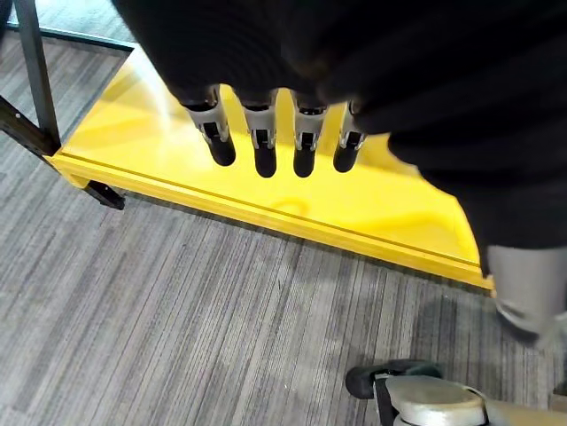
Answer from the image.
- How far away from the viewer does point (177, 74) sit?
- 7.5 cm
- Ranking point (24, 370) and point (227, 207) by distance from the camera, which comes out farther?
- point (24, 370)
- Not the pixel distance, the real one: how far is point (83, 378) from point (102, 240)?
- 27.9 cm
